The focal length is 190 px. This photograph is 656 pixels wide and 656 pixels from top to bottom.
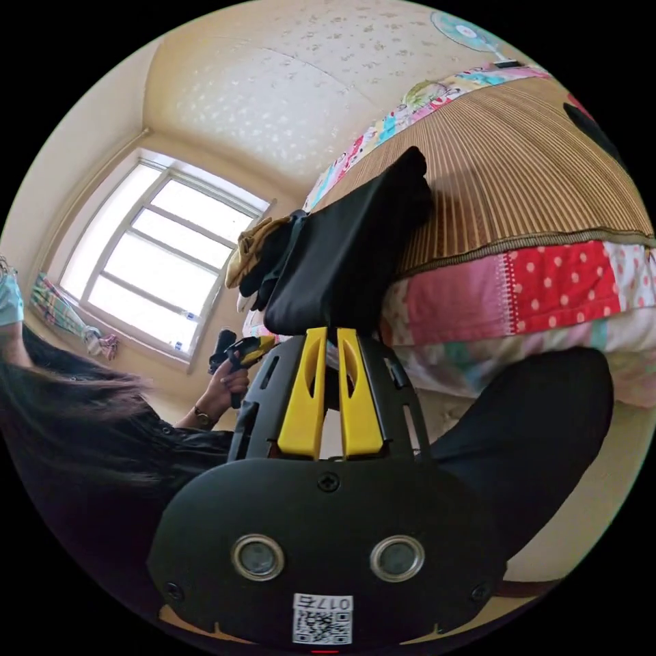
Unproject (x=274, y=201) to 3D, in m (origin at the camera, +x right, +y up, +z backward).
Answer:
(-0.597, 1.480, -1.769)

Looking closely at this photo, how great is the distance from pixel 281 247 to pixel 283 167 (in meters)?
1.67

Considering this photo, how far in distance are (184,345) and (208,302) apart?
465mm

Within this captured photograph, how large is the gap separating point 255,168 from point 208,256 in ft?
3.71

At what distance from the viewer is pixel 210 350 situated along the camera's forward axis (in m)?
1.57

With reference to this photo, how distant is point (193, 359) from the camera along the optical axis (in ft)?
4.88

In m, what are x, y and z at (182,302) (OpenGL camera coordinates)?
(-1.375, 0.311, -1.489)

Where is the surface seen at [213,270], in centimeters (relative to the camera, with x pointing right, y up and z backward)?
(-111.7, 63.2, -160.8)

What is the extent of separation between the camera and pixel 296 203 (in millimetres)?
1898

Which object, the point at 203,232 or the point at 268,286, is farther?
the point at 203,232

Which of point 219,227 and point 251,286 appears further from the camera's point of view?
point 219,227

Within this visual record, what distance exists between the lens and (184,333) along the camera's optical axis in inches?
58.83

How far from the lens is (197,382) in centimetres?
150.1

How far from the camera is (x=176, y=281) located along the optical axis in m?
1.45

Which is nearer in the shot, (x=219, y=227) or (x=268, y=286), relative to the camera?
(x=268, y=286)

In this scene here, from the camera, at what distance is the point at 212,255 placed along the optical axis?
162.2cm

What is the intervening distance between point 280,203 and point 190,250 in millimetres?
1091

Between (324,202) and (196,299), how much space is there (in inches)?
57.27

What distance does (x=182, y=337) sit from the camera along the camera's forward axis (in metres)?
1.49

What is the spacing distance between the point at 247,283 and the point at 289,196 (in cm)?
182.2

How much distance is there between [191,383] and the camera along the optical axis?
1474mm
